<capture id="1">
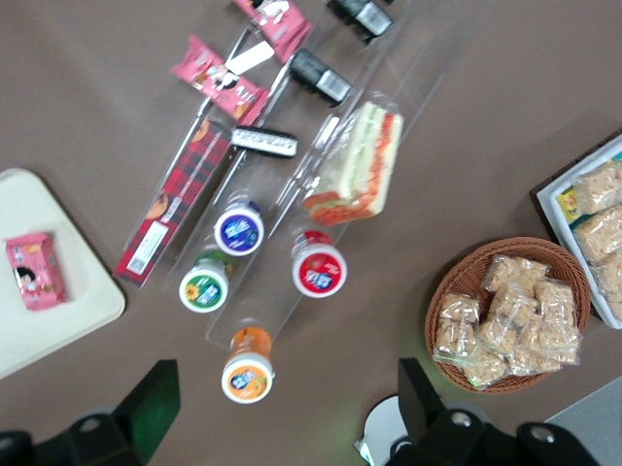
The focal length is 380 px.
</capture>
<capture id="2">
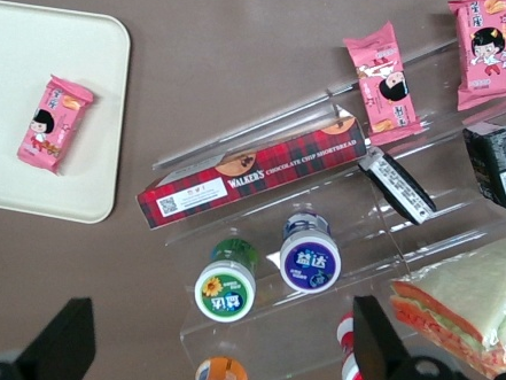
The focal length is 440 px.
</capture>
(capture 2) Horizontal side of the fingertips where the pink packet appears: right
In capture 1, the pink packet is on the left.
